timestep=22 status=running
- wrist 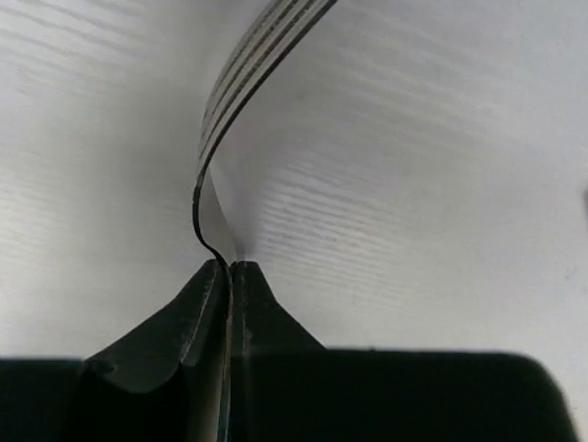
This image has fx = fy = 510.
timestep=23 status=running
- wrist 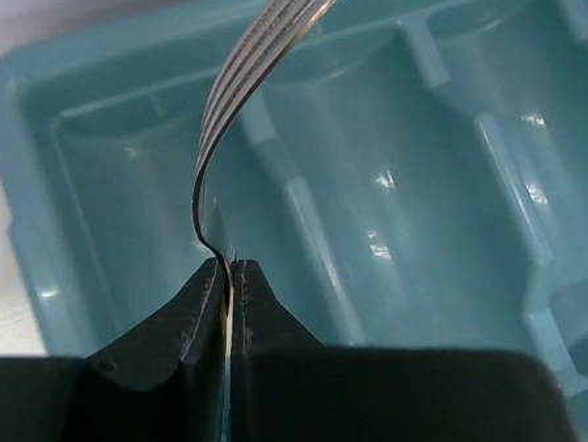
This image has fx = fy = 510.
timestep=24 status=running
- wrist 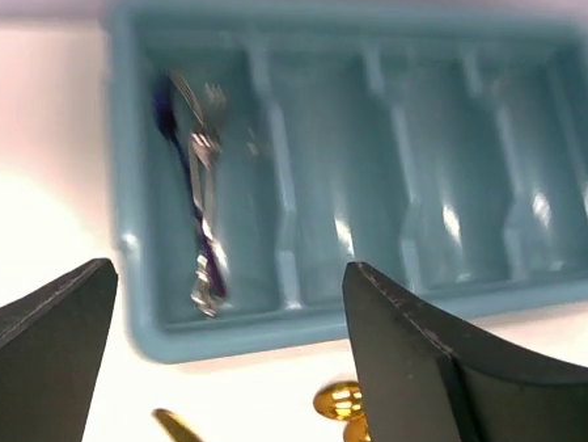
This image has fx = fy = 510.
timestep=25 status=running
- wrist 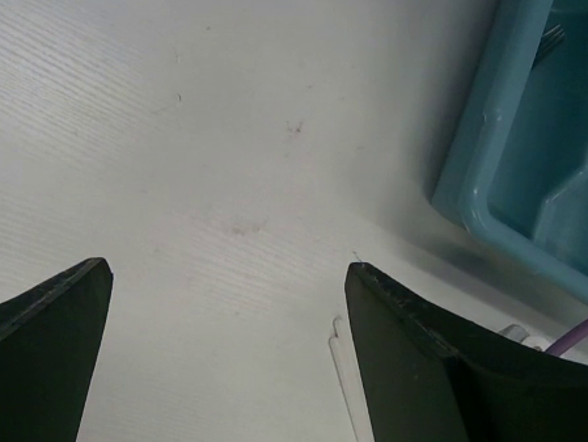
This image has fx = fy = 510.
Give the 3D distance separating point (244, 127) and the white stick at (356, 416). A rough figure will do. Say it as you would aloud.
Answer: ten inches
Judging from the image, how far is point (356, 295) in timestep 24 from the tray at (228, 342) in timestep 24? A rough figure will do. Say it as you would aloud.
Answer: ten inches
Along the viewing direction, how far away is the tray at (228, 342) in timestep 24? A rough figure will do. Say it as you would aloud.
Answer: fourteen inches
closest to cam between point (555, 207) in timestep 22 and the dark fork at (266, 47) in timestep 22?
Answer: the dark fork at (266, 47) in timestep 22
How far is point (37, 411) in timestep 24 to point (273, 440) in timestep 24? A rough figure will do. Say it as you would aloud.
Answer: fifteen inches
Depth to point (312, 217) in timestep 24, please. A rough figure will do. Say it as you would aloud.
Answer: twenty inches
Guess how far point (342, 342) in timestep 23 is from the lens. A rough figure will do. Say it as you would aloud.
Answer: ten inches
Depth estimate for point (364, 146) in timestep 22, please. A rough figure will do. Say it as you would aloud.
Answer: five inches
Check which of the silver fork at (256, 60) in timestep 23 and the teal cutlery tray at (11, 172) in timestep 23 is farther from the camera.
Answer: the teal cutlery tray
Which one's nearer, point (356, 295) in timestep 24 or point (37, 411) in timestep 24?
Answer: point (37, 411) in timestep 24
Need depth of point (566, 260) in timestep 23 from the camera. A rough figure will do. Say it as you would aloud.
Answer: fifteen inches
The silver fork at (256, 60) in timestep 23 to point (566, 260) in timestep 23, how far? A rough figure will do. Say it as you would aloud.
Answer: thirteen inches
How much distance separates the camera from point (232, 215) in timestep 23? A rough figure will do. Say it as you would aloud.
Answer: twelve inches
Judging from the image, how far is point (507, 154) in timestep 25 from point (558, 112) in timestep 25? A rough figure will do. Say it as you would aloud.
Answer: two inches
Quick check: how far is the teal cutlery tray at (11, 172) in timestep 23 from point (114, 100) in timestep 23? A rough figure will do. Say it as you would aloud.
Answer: three inches
